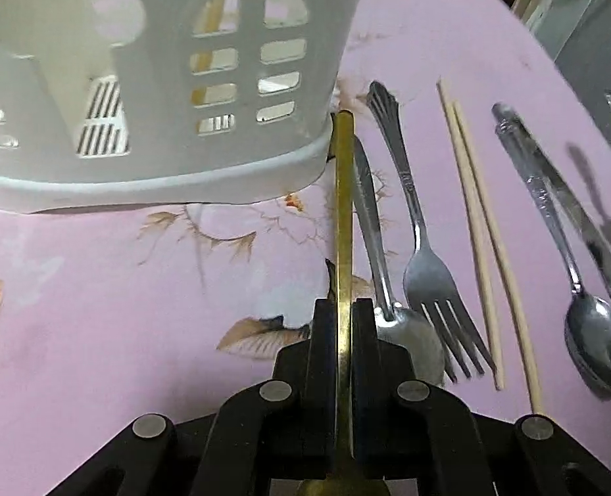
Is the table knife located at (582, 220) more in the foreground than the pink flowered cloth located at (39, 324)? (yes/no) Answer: no
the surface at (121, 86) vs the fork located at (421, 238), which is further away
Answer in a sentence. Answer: Between the surface at (121, 86) and the fork located at (421, 238), the more distant from the lens is the fork located at (421, 238).
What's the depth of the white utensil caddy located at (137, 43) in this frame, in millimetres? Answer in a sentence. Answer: From where the picture was taken, the white utensil caddy located at (137, 43) is about 96 millimetres away.
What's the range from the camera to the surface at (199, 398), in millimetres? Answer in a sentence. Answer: In camera coordinates, the surface at (199, 398) has a depth of 138 millimetres.
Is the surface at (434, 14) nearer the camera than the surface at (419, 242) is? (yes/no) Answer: no
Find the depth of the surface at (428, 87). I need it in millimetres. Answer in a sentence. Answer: The surface at (428, 87) lies at roughly 246 millimetres from the camera.
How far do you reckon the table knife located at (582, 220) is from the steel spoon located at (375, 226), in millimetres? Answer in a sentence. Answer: The vector from the table knife located at (582, 220) to the steel spoon located at (375, 226) has a length of 130 millimetres.
